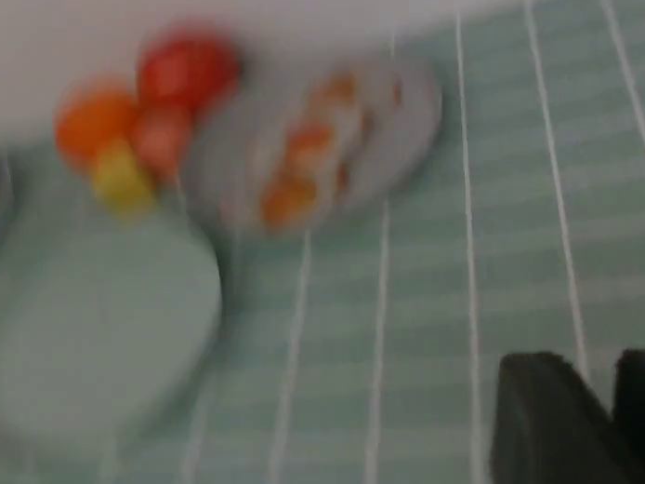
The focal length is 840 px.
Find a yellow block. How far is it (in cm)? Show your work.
Position in the image: (121, 181)
Edge pixels: (97, 198), (142, 168)
Span in the image = sqrt((142 - 97)^2 + (198 - 168)^2) = 54 px
Physical span: about 3.8 cm
Distance = focal length * physical span / span in the image = 840 * 3.8 / 54 = 59.1 cm
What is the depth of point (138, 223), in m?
0.57
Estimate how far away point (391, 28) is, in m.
0.63
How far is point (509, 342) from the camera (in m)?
0.41
